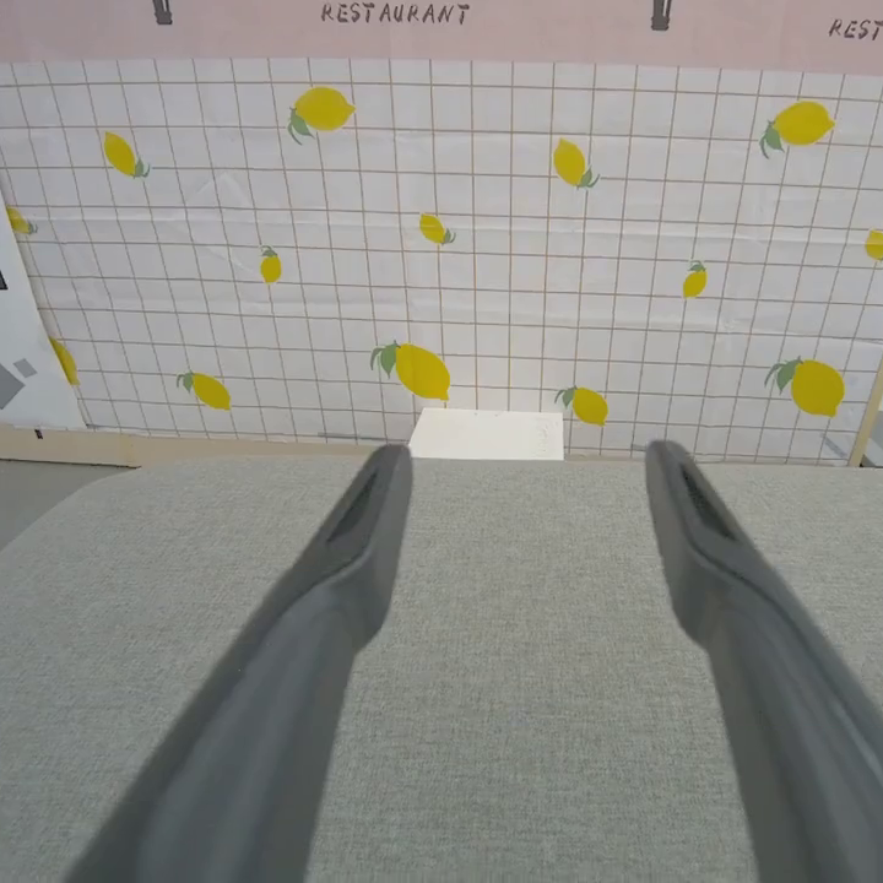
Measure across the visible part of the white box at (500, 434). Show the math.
Real size ≈ 22.0 cm
Edge pixels: (414, 432), (563, 437)
Size in the image = √((563 − 414)² + (437 − 432)²) = 149 px
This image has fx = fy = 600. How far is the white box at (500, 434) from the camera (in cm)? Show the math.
Depth = focal length × real size / size in the image = 600 × 22.0 / 149 = 88.6 cm
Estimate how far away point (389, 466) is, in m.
0.104
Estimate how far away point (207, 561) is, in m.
0.322
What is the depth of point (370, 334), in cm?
89.0
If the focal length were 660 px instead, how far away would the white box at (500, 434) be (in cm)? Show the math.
Depth = focal length × real size / size in the image = 660 × 22.0 / 149 = 97.4 cm
